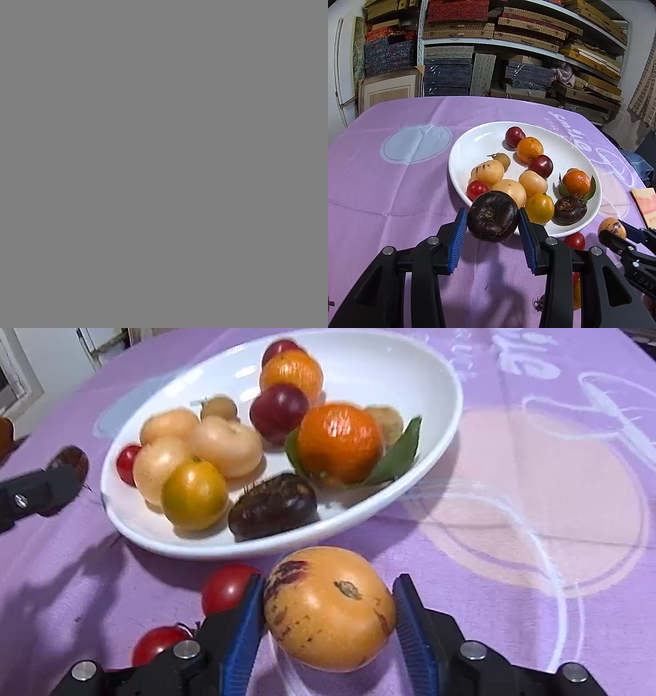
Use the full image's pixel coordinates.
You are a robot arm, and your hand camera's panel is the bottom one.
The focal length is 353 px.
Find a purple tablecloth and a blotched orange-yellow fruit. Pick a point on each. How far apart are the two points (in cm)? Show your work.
Purple tablecloth: pixel (530, 349), depth ≈ 30.7 cm
Blotched orange-yellow fruit: pixel (330, 607), depth ≈ 9.8 cm
Gap across the image ≈ 28.7 cm
Depth gap = 30.7 - 9.8 = 20.9 cm
Total distance = sqrt(gap across the image^2 + depth gap^2) = sqrt(28.7^2 + 20.9^2) = 35.5 cm
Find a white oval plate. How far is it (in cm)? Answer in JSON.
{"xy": [425, 464], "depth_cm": 15.7}
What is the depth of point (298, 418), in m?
0.218
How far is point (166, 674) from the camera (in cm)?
6.4
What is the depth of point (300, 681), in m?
0.134
